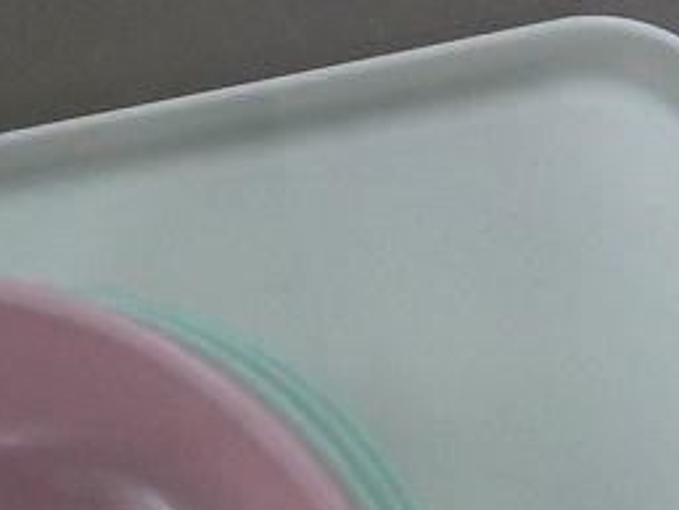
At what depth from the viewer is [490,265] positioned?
0.261 metres

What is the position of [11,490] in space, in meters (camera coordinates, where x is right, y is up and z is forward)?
(-0.062, -0.044, 0.236)

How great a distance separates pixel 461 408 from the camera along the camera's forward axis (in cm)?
26.0

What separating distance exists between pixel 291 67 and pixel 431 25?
0.033 m

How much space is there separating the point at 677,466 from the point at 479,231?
0.203ft

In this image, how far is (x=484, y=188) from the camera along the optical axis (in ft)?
0.860

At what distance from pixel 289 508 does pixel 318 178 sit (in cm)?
8.2

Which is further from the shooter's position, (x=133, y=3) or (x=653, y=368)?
(x=133, y=3)

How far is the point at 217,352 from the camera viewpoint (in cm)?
26.7

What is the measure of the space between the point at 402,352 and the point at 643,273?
53 millimetres

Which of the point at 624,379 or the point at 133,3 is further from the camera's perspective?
the point at 133,3

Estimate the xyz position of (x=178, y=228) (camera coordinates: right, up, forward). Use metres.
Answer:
(-0.036, 0.006, 0.270)

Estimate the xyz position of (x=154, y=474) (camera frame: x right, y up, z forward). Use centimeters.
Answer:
(-3.4, -4.0, 23.1)

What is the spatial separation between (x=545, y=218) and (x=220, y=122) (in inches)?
2.89

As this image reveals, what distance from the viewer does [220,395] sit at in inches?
8.00

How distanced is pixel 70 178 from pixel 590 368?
12.1 centimetres

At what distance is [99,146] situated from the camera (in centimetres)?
27.0

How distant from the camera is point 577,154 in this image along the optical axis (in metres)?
0.260

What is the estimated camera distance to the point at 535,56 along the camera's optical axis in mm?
260

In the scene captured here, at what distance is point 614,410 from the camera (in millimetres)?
255
